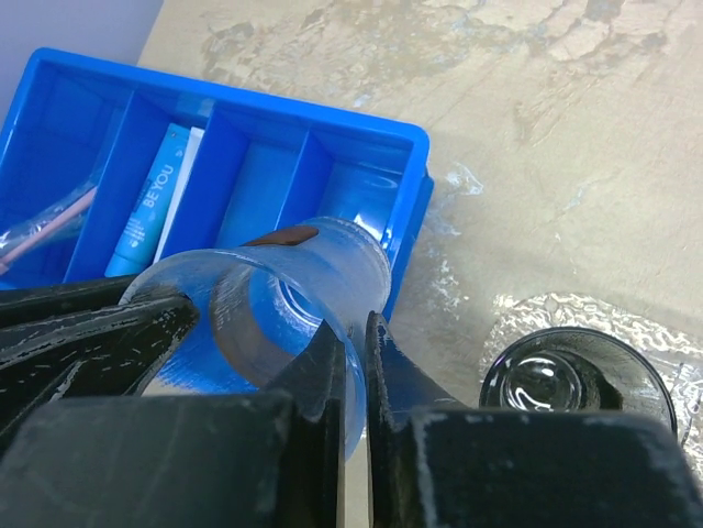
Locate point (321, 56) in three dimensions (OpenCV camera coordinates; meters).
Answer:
(-0.034, -0.189, 0.380)

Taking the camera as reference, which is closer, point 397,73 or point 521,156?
point 521,156

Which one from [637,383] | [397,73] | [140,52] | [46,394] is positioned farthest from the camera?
[140,52]

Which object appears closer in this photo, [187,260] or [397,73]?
[187,260]

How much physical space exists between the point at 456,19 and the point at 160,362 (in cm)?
34.9

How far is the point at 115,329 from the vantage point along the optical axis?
121 millimetres

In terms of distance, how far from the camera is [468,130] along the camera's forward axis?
1.108 feet

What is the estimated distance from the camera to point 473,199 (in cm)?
33.0

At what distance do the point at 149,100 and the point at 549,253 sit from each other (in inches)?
13.60

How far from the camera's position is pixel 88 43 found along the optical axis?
0.42 meters

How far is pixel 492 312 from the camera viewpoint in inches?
12.45

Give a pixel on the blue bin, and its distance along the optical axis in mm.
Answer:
(253, 116), 310 mm

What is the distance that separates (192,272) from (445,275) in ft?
0.72

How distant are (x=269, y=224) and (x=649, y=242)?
28.6cm

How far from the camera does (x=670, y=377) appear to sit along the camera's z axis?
0.28 m

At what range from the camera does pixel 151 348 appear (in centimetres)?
13.3

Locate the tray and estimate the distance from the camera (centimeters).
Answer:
(527, 314), 30.8 centimeters

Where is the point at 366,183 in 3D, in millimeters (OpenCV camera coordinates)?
(5, -70, 348)

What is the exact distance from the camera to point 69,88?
0.38 metres

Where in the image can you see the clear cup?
[275, 286]
